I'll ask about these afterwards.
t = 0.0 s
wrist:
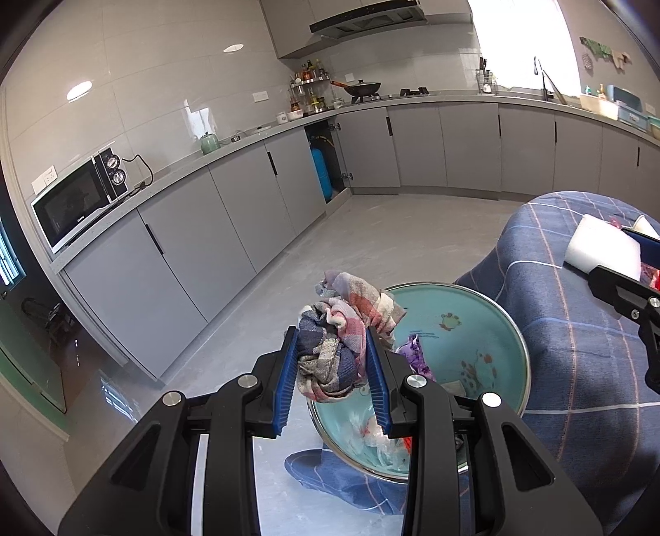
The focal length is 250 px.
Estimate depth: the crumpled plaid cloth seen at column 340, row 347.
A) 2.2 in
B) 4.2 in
B

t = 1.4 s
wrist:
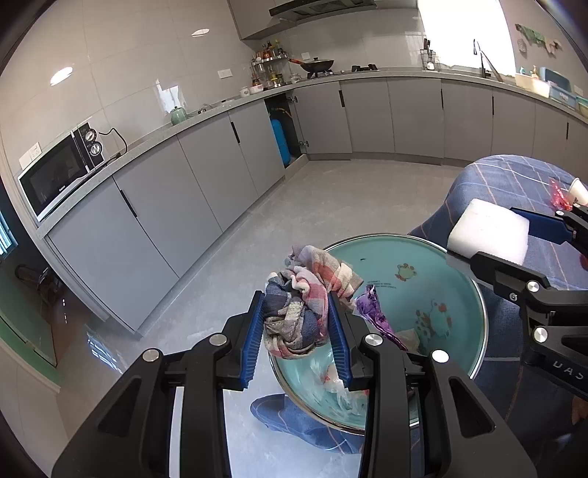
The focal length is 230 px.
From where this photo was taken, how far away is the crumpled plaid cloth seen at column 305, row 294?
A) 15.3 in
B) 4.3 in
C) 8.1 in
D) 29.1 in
B

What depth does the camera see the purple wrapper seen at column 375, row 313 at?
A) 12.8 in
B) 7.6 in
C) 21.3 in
A

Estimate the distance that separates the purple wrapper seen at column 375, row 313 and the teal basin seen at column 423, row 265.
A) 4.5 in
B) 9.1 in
A

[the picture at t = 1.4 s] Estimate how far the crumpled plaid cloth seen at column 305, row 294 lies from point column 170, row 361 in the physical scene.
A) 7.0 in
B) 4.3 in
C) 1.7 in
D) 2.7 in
D

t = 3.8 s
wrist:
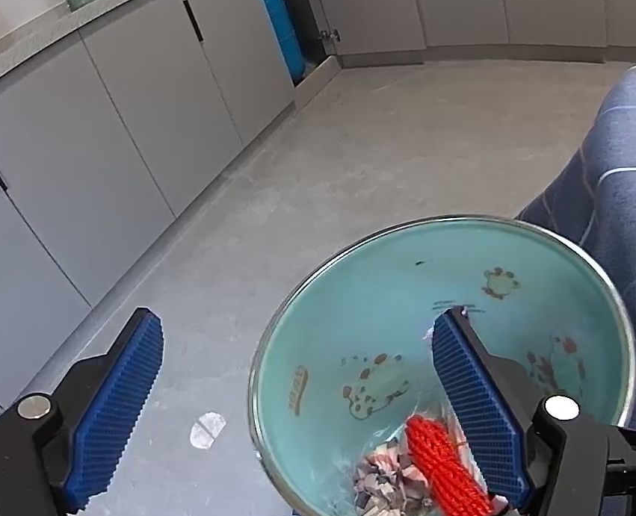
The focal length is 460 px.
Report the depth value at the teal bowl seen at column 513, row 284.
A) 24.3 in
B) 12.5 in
B

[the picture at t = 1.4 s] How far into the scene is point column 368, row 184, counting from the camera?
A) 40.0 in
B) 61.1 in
B

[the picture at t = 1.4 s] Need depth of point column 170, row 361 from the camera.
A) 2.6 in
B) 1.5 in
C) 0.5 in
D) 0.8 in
A

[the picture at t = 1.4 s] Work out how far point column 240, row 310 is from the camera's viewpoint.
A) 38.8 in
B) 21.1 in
A

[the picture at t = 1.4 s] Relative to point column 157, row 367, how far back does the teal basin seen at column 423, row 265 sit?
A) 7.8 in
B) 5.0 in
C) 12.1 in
A

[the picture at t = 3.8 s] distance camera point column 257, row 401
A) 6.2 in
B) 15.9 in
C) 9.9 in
C

